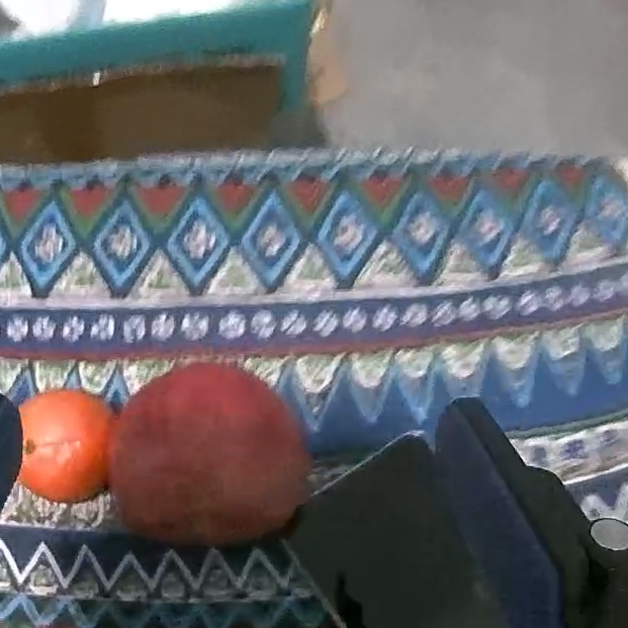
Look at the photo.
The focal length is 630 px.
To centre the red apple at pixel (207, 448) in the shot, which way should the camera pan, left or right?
Left.
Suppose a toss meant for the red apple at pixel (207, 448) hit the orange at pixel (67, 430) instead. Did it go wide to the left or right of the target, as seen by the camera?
Left.
